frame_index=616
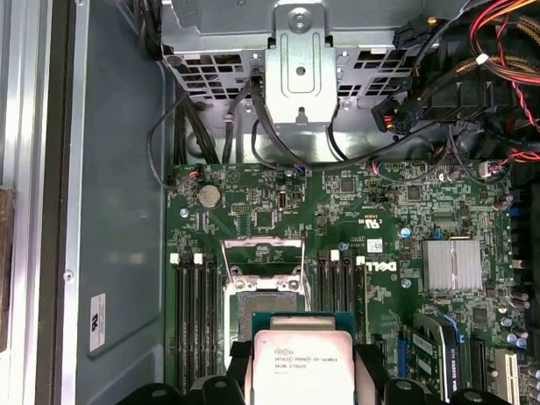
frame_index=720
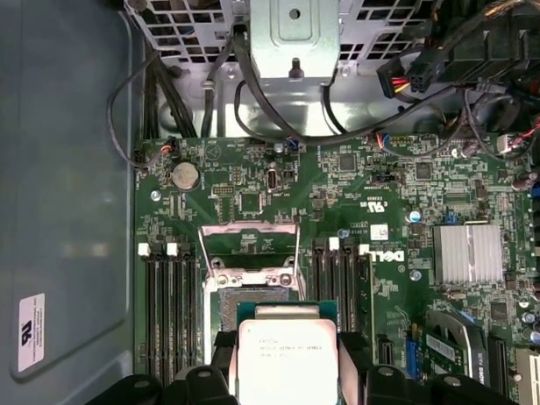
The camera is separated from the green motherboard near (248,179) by 0.265 metres.
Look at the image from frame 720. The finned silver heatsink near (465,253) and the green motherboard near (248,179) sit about 0.168 metres from each other.
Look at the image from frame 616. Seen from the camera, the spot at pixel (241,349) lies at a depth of 0.142 metres.
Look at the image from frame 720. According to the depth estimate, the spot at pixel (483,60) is 0.196 metres from the camera.
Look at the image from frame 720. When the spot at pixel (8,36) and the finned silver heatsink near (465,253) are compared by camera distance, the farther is the finned silver heatsink near (465,253).
